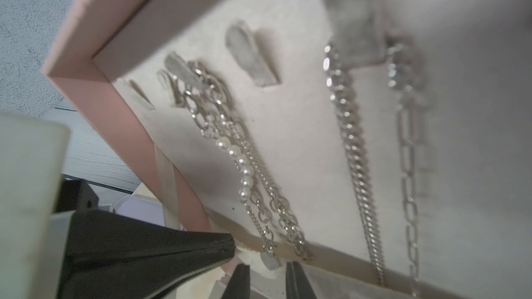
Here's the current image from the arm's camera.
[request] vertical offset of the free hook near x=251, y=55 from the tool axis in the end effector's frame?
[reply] Up: 82 mm
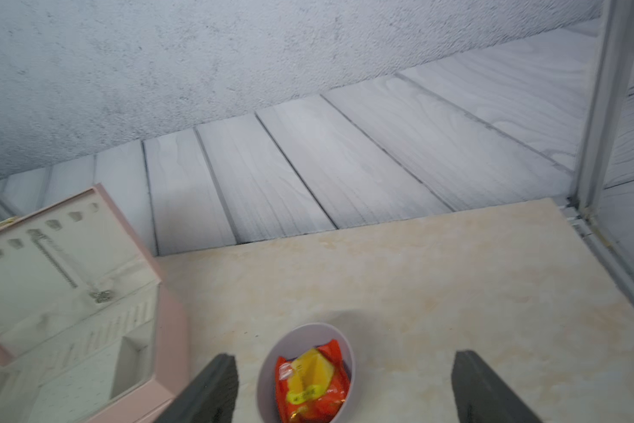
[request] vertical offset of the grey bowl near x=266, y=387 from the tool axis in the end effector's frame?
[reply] Down: 232 mm
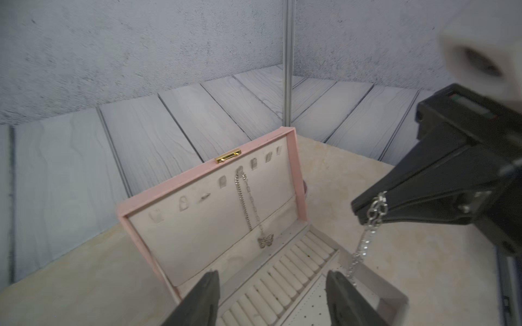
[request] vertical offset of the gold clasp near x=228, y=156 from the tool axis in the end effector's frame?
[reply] Up: 4 mm
